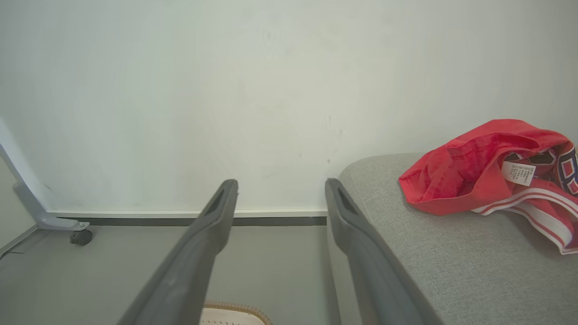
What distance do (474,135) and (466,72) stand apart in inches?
16.05

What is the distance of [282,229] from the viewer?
78.4 centimetres

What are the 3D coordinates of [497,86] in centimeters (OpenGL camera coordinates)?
(53.0, 24.1, -52.9)

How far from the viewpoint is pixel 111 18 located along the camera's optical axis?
0.506 m

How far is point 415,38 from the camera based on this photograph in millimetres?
495

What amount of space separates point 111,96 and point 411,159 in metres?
0.801

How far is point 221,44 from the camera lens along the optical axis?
0.526 m

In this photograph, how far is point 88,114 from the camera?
2.057ft

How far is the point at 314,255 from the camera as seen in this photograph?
0.685 metres

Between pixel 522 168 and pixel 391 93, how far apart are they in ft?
1.243

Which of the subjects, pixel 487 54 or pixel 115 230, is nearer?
pixel 487 54

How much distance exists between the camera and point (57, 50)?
1.784ft

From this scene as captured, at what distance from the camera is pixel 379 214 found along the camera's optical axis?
340mm

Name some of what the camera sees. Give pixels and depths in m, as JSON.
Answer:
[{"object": "white care label", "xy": [518, 173], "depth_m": 0.249}]

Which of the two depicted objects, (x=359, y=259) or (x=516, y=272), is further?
(x=516, y=272)

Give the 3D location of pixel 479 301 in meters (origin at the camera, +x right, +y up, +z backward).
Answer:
(0.182, -0.116, -0.200)

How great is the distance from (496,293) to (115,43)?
864mm

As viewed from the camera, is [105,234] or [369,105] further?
[105,234]
